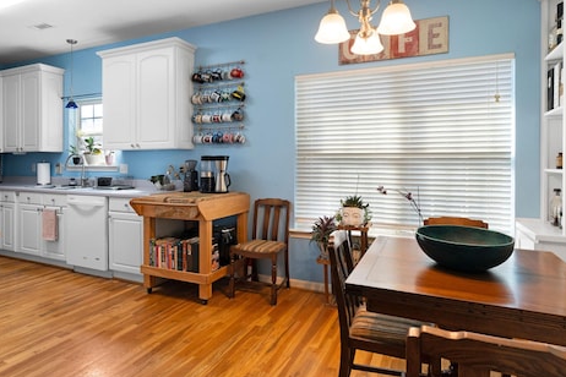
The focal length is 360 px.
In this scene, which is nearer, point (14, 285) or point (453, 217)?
point (453, 217)

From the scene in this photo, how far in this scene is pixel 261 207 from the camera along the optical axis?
359cm

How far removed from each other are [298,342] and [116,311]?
151cm

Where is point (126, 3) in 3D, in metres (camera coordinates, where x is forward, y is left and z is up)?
(3.17, 1.45, 1.72)

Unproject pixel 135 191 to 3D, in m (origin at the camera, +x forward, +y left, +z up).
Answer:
(3.75, 1.56, -0.03)

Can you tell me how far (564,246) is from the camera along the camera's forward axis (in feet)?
7.17

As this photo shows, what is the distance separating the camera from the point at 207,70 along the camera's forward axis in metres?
3.75

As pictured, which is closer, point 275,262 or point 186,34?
point 275,262

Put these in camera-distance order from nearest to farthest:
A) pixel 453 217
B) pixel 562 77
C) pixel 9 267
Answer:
pixel 562 77, pixel 453 217, pixel 9 267

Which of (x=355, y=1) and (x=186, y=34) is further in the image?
(x=186, y=34)

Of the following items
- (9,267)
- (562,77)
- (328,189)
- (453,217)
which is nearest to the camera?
(562,77)

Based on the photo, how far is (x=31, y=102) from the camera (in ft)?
14.7

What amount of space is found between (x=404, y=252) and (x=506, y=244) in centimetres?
45

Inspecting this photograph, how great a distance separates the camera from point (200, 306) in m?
3.07

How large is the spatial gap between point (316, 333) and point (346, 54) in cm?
231

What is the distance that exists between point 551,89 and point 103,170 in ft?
15.1

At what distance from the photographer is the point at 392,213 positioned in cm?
319

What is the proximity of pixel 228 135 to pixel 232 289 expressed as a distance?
4.90 feet

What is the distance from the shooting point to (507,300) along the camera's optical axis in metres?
1.21

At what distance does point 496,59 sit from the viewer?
9.02 ft

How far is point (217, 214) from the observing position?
10.4ft

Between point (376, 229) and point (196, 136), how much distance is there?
2.07 meters

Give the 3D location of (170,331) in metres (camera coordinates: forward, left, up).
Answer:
(2.63, 0.81, -1.02)
